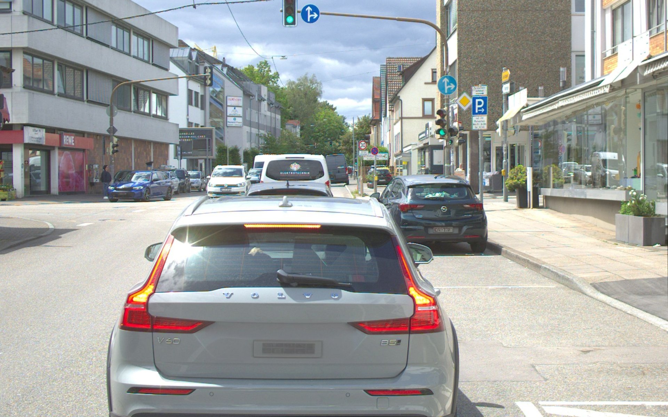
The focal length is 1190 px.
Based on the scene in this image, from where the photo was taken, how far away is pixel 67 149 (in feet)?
207

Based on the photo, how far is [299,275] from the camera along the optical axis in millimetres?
7444

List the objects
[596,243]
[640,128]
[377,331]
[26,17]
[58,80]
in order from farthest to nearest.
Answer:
[58,80] > [26,17] > [640,128] > [596,243] > [377,331]

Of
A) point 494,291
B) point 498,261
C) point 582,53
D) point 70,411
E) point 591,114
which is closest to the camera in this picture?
point 70,411

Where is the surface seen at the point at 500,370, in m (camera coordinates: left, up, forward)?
(-1.43, -1.41, 10.15)

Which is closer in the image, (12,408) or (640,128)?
(12,408)

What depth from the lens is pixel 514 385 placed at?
9.32m

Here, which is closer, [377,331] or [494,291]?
[377,331]

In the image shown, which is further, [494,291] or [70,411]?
[494,291]

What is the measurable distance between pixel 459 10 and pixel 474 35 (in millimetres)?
9754

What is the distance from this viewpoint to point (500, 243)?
23.4 m

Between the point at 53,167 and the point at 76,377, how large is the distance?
55.4 meters

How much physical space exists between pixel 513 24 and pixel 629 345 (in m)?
43.0

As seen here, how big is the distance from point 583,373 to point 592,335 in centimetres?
229

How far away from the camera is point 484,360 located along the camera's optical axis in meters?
10.6

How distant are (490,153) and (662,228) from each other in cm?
3786

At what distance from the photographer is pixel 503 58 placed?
52979mm

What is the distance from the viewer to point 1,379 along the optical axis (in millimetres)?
9514

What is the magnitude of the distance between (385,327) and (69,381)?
14.4 feet

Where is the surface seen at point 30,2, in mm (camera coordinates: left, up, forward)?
(14602, 9708, 57753)

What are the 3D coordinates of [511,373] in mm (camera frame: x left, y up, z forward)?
(-1491, -1396, 9906)

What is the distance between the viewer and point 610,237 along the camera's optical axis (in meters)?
24.3

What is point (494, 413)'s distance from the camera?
8206mm
